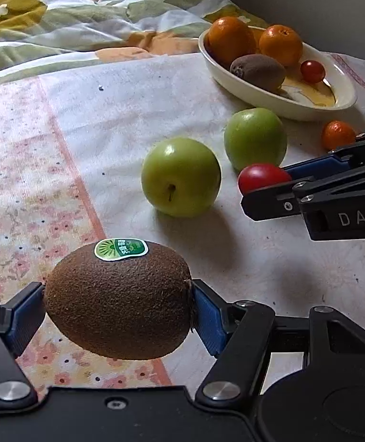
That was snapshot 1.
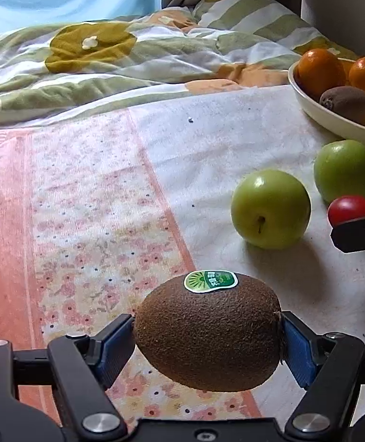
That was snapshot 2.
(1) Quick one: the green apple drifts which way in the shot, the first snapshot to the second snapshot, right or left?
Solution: Right.
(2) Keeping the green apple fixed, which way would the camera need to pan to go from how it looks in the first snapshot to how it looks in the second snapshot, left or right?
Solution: Left.
